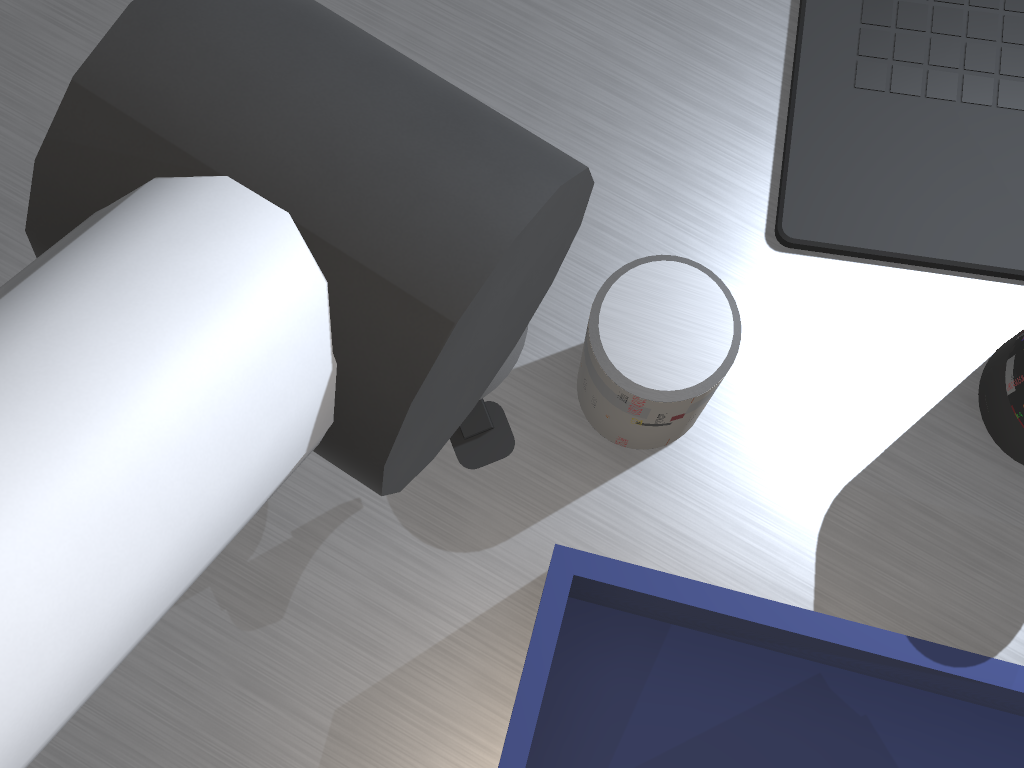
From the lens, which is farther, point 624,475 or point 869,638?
point 624,475

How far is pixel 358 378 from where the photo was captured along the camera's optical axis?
1.058 feet

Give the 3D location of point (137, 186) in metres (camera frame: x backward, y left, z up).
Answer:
(-0.327, 0.090, 0.047)

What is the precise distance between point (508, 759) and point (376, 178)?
303 mm

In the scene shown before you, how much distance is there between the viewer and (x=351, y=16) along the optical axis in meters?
0.752

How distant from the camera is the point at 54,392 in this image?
0.275 metres

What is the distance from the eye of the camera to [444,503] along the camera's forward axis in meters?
0.691

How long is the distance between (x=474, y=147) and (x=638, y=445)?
369mm

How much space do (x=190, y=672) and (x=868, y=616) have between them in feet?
1.105

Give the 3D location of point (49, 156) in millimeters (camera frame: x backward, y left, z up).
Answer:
(-332, 113, 55)

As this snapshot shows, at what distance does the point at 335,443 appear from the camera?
34.2 centimetres

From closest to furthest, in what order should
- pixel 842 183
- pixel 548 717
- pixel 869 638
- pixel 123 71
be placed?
pixel 123 71 < pixel 869 638 < pixel 548 717 < pixel 842 183

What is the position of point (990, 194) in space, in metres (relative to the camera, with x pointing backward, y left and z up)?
(-0.715, -0.251, 0.099)

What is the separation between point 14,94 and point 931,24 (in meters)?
0.499

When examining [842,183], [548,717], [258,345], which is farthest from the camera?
[842,183]

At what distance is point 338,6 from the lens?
0.753m

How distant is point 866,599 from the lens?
68.0 centimetres

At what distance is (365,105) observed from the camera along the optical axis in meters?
0.330

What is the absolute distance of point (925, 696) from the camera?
26.22 inches

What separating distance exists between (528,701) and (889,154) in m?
0.357

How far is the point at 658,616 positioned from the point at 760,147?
0.854 ft

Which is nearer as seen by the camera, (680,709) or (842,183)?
(680,709)
